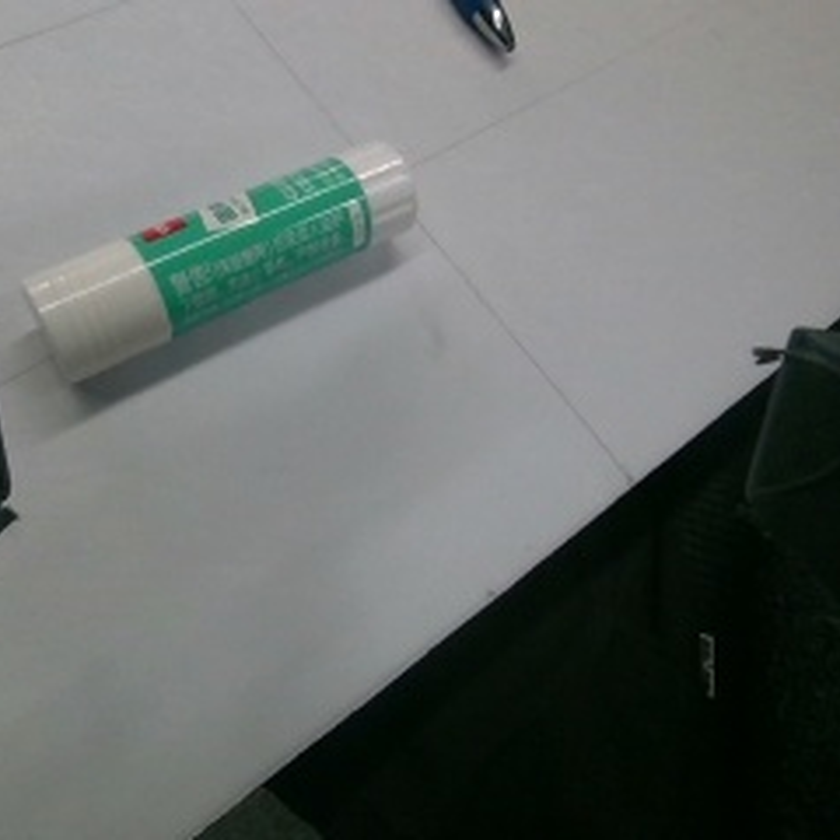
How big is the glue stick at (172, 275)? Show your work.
Actual size ≈ 9.5 cm
Edge pixels: (46, 332), (408, 172)
Size in the image = sqrt((408 - 46)^2 + (332 - 172)^2) = 396 px
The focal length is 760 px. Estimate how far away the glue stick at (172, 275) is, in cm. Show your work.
Distance from the camera = focal length * actual size / size in the image = 760 * 9.5 / 396 = 18.2 cm
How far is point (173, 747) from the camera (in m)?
0.15
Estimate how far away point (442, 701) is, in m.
0.23
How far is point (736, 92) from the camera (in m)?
0.25
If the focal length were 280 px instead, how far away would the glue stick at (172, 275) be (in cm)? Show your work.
Distance from the camera = focal length * actual size / size in the image = 280 * 9.5 / 396 = 6.7 cm
